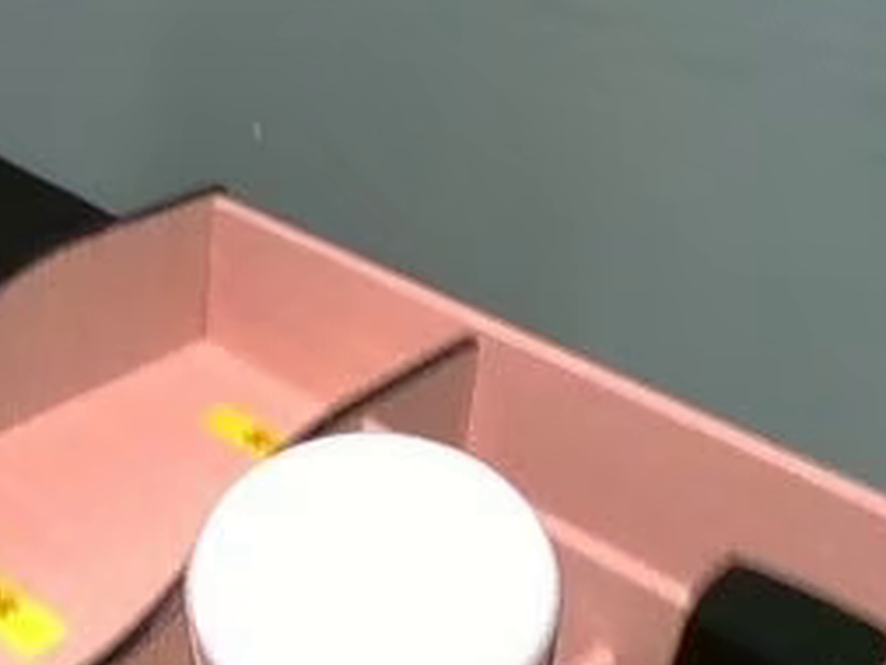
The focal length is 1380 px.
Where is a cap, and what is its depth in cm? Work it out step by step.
Position in the image: (372, 572)
Edge pixels: (194, 649), (551, 649)
Size in the image = 551 - 194 = 357 px
Real size ≈ 3.1 cm
Depth = focal length × real size / size in the image = 1380 × 3.1 / 357 = 12.0 cm
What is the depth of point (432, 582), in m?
0.12
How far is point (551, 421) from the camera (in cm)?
38.2
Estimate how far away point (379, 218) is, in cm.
62.7
